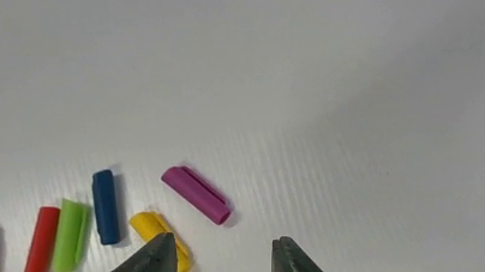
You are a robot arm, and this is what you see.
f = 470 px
If this photo were mirrored left to right, would the yellow cap seen at (149, 223) end up on the left half?
no
Is the pixel column number of the yellow cap seen at (149, 223) lower than that of the image's centre column?
yes
Viewed upside down, would the magenta look lower in the photo than the yellow cap seen at (149, 223)?
yes
